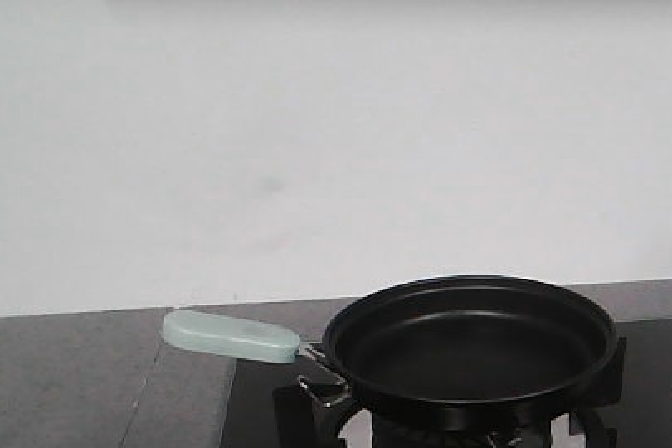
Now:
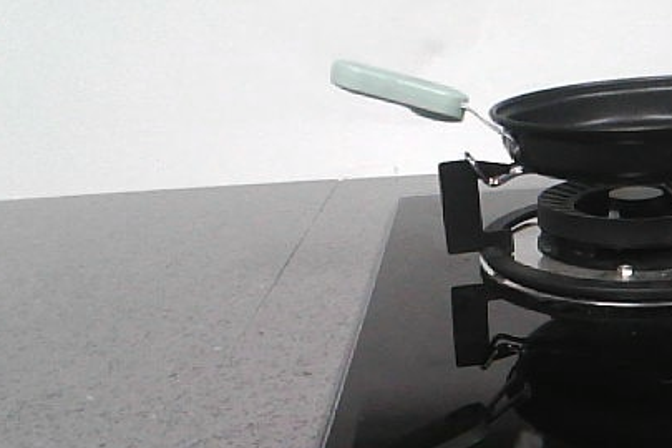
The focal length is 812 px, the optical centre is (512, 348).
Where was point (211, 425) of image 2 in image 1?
out of view
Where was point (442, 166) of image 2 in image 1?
[277, 390]
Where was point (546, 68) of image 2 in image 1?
[386, 208]
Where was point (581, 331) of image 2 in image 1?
out of view
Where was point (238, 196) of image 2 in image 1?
[65, 334]
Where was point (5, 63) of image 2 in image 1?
out of view
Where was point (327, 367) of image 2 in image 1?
out of view
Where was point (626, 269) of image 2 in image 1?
out of view
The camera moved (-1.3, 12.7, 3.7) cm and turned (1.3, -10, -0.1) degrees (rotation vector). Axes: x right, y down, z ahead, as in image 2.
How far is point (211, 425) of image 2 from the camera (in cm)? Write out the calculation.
Same point in image 1: out of view, so can't triangulate
Depth by eye ≈ 31.7 cm
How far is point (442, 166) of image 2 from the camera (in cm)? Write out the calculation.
Same point in image 1: (277, 390)
Lens distortion: small
With the camera's turn undone = (277, 390) rotated by (-1.3, 10, 0.1) degrees = (424, 407)
Disparity in y = 407 - 166 = 241 px
Pixels from centre = 407 - 348 = 59 px
Depth = (focal length * move down - pixels from centre * move ahead) / disparity = (812 * 12.7 - 59 * 3.7) / 241 = (10312.4 - 218.3) / 241 = 10094.1 / 241 = 41.9 cm
